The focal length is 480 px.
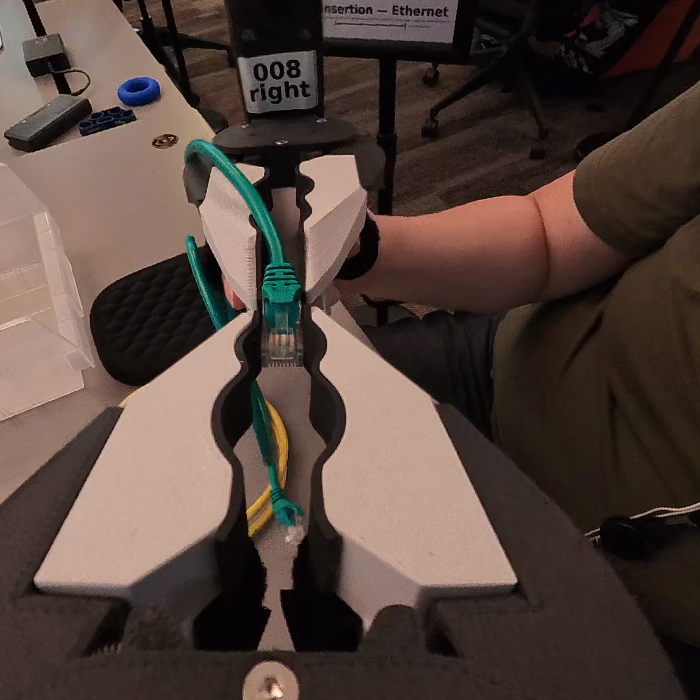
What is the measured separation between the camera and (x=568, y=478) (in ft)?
1.357

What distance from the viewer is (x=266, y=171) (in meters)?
0.211

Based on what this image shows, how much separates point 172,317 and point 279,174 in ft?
0.703

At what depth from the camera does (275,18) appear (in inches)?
8.77

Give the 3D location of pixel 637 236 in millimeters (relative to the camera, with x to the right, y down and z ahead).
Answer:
(208, -84, 393)

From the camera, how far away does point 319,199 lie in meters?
0.184

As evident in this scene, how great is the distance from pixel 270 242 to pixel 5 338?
251 millimetres

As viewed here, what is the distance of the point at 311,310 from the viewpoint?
0.129 meters

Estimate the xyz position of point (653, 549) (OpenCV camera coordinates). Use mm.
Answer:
(203, 137, 361)

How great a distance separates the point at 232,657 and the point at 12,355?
1.131ft

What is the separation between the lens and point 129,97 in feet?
2.343

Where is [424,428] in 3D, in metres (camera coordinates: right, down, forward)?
(0.013, 0.015, 0.092)

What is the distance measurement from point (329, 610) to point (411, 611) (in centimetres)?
25.5

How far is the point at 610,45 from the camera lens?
1839 mm

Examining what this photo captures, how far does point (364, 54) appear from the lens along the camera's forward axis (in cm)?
71.2

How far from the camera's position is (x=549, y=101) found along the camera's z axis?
6.578 feet
